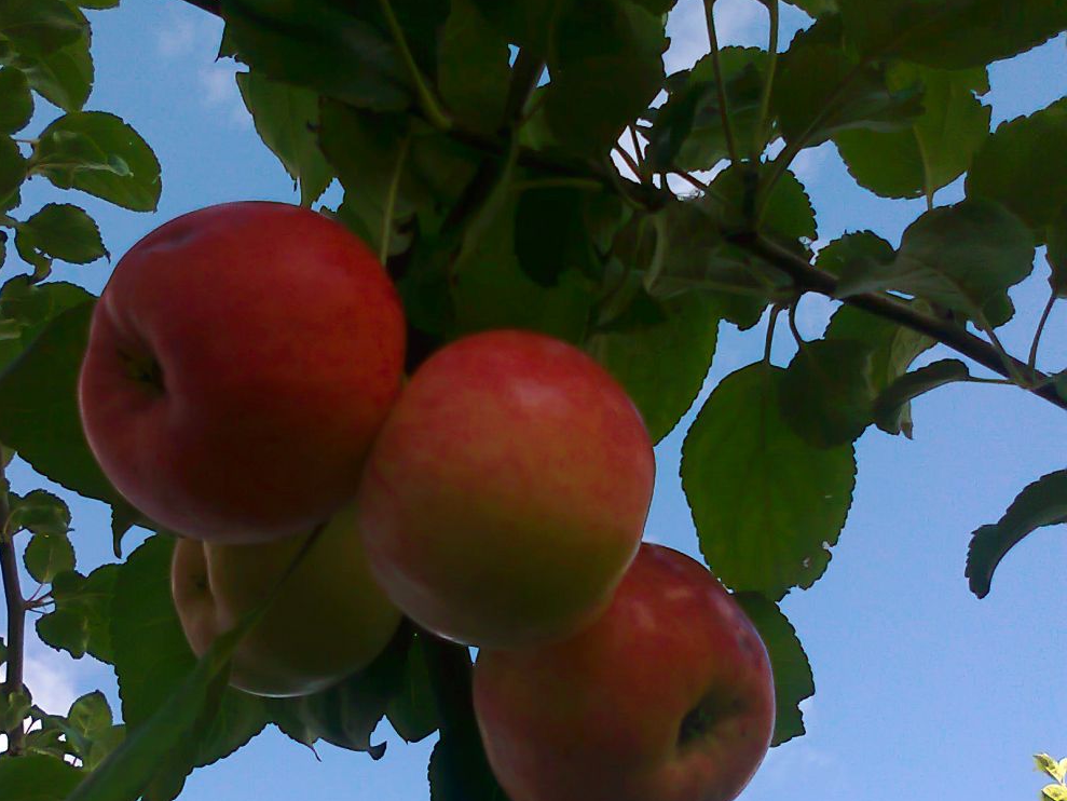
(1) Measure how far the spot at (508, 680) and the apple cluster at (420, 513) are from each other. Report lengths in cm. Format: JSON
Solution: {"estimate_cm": 5.7}
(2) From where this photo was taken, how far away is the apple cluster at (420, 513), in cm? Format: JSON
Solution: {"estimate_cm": 33.8}
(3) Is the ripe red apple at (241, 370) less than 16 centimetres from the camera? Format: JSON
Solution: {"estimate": false}
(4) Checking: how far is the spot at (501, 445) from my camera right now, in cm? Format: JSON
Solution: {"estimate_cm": 34.0}
